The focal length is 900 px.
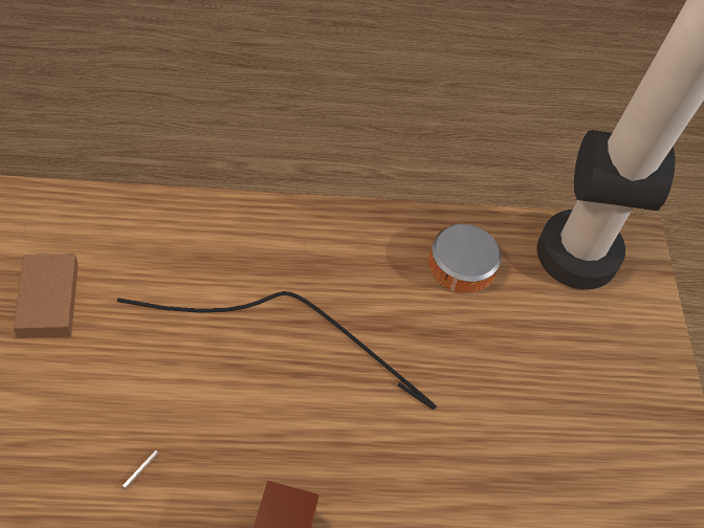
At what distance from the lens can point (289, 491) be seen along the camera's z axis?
0.88 meters

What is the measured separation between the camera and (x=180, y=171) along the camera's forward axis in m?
2.29

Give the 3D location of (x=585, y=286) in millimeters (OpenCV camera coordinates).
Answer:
(286, 28, 1102)

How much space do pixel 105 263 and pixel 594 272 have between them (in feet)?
1.93

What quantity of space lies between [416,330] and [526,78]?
1730 mm

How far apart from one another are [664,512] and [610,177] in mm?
362

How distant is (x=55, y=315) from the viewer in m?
0.99

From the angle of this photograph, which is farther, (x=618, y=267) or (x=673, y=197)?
(x=673, y=197)

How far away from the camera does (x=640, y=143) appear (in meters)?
0.91

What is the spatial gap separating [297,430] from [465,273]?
27.4 centimetres

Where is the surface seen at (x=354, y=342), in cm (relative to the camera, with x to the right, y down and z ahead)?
(0.3, 9.0, 103.6)

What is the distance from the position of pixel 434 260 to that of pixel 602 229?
0.651 ft

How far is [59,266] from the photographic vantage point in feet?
3.37

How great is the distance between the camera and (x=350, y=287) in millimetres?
1080

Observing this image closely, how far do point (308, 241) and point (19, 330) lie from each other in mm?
353

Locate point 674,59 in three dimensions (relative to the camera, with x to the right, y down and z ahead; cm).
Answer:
(29.3, -18.6, 81.9)

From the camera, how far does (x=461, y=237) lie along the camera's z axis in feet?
3.59

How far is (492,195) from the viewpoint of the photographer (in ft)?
7.71

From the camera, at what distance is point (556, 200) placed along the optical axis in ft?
7.74
